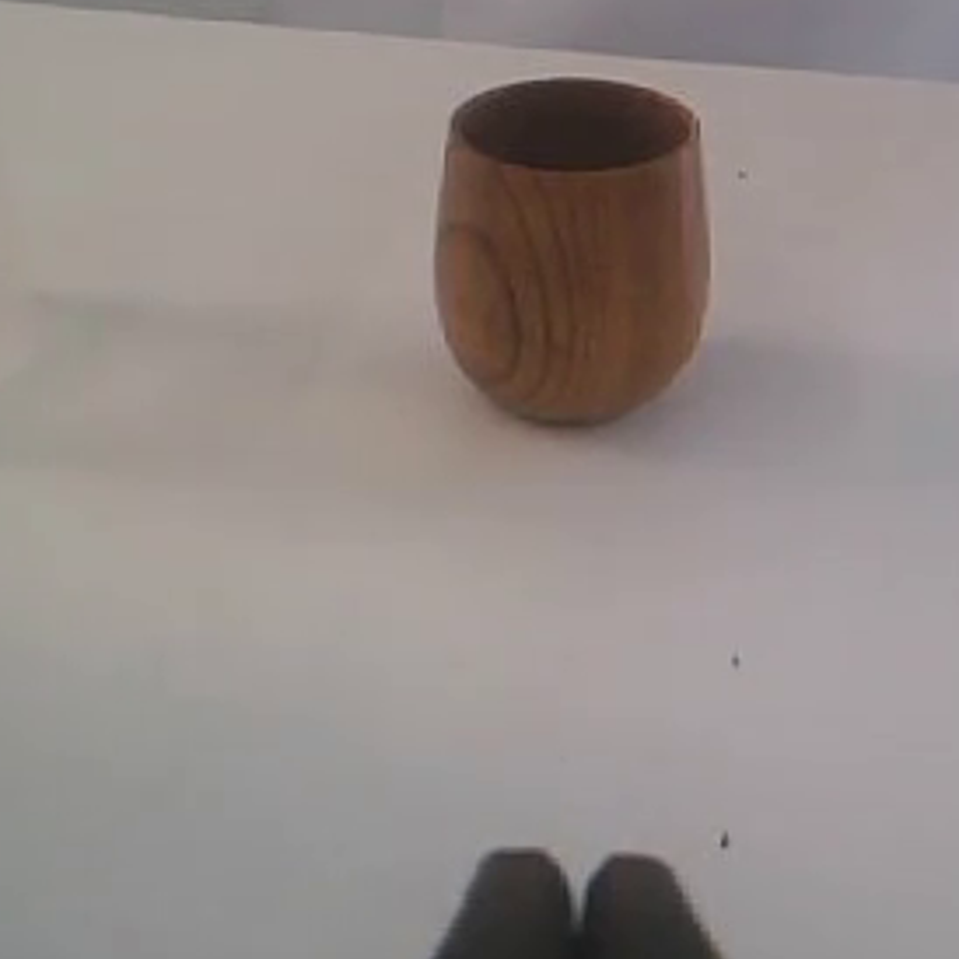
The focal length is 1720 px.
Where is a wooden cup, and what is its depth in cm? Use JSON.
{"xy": [565, 250], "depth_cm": 47.3}
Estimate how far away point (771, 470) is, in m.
0.49
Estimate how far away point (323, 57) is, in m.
0.76
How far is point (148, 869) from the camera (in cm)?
36.6
